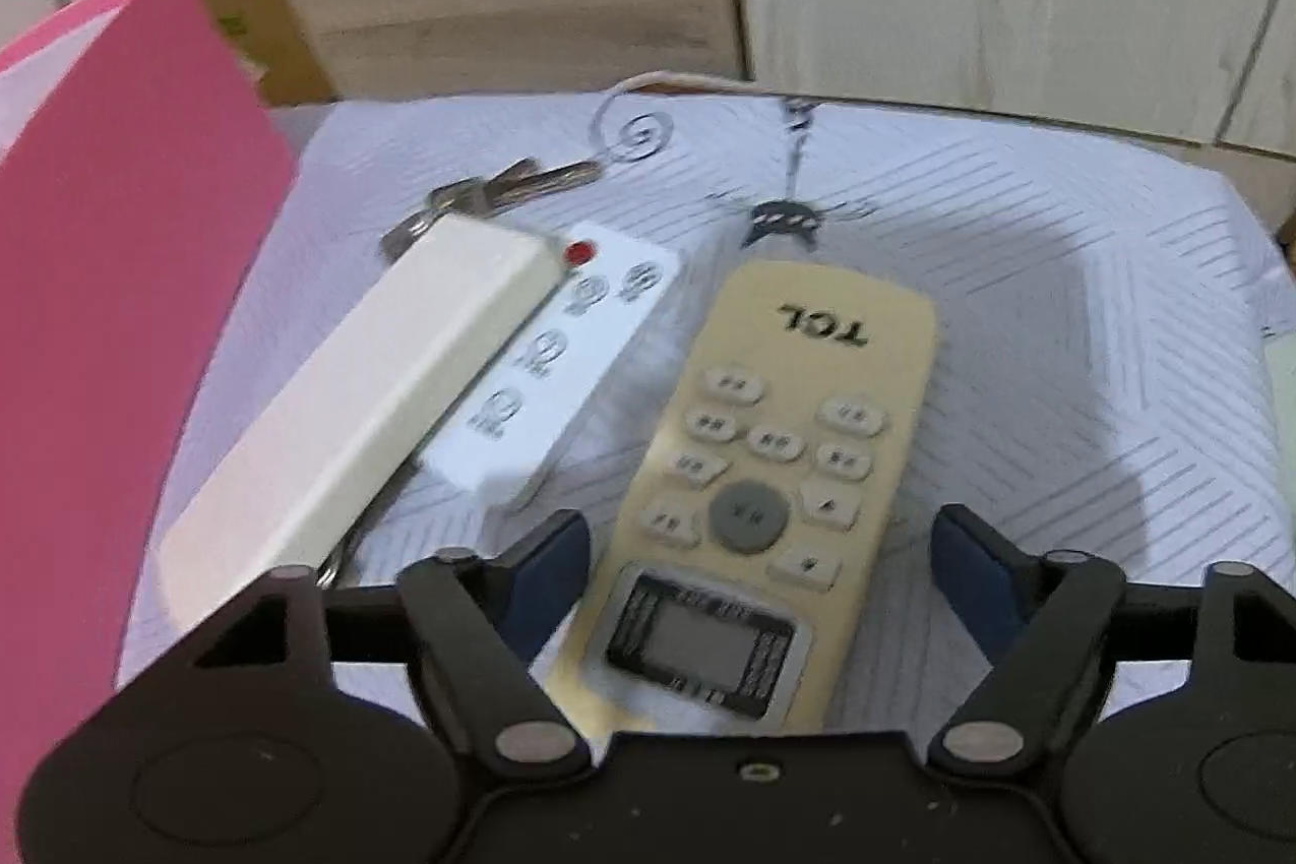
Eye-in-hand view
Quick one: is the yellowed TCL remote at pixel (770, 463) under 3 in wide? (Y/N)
Y
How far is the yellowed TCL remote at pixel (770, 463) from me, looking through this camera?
The camera is separated from the yellowed TCL remote at pixel (770, 463) by 0.163 m.
